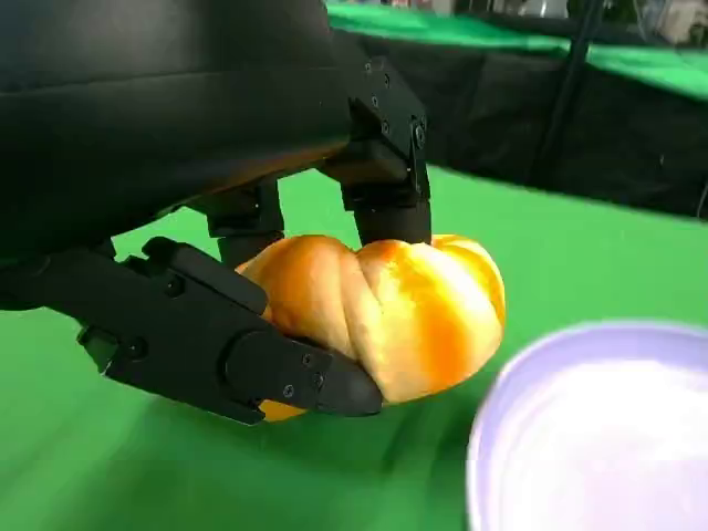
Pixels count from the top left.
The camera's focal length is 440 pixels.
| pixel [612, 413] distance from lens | 17 centimeters |
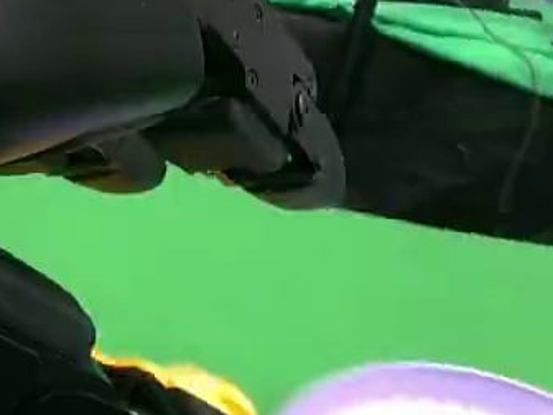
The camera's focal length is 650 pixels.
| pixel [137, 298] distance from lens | 36 centimeters |
